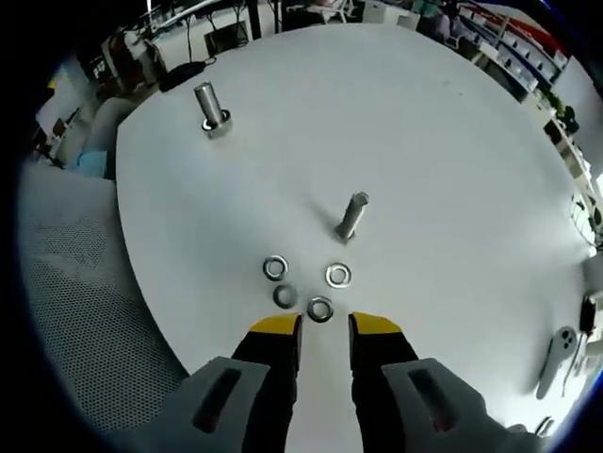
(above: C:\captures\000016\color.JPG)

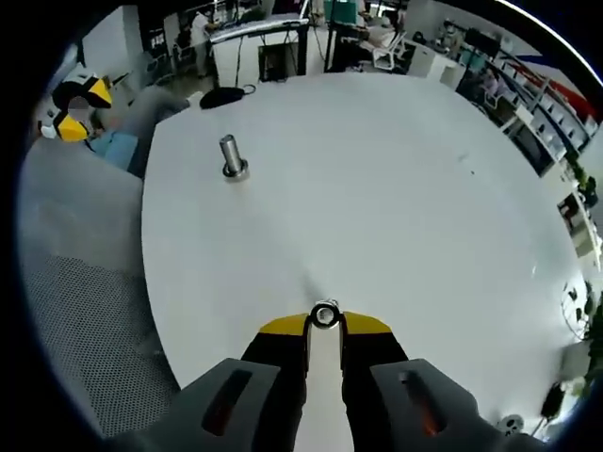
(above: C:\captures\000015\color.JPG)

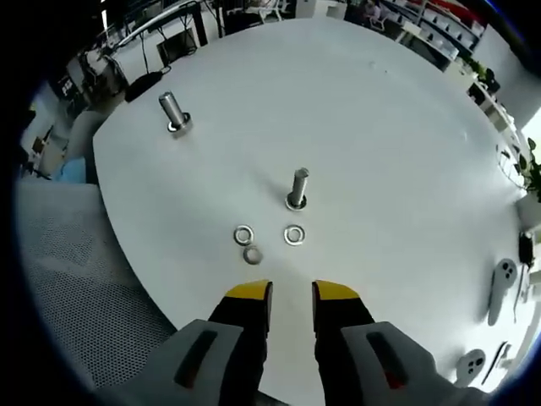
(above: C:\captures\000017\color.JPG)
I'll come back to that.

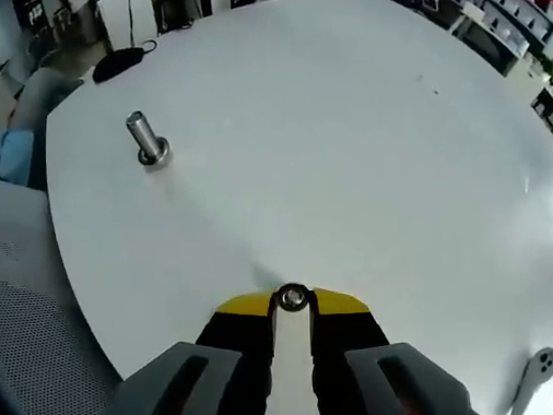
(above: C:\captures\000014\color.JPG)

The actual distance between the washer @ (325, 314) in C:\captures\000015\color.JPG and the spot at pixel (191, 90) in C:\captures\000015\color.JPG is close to 348.0cm.
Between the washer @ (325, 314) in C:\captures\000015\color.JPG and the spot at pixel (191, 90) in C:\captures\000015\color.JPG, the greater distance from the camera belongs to the spot at pixel (191, 90) in C:\captures\000015\color.JPG.
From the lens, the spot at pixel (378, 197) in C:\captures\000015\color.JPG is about 25.6cm away.
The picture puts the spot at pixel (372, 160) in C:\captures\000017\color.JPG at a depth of 19.3cm.
